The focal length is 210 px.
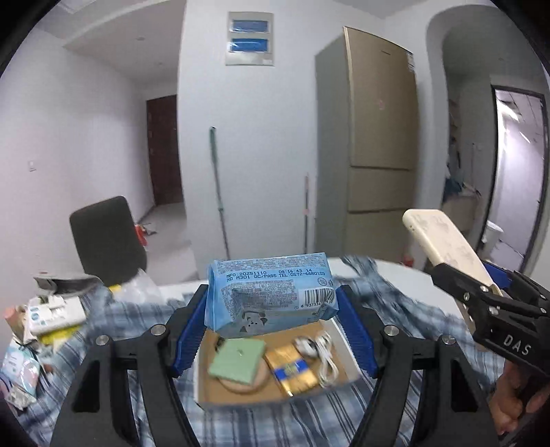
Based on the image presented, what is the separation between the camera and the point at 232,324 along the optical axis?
102 millimetres

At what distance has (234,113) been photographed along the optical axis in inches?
47.37

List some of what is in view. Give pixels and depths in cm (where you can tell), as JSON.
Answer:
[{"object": "open cardboard box", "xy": [345, 344]}, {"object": "plaid cloth", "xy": [406, 309], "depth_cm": 35.1}]

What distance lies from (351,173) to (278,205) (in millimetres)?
623

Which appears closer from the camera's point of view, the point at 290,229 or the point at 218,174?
the point at 218,174

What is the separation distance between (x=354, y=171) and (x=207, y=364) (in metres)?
1.034

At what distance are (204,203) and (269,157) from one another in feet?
1.774

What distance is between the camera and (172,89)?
2.920 metres

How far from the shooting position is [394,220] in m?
1.182

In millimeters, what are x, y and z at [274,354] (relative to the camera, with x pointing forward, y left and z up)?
(307, 1, -202)

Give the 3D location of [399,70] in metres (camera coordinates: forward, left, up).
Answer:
(0.789, -0.724, 0.937)

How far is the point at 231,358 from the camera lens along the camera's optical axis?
0.292 meters

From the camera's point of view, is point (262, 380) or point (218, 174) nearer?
point (262, 380)

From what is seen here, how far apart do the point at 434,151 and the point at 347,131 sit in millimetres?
808

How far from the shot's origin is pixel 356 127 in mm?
908

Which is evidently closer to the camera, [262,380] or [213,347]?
[262,380]

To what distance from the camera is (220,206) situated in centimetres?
140.2

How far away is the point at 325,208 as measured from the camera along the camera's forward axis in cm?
140.8
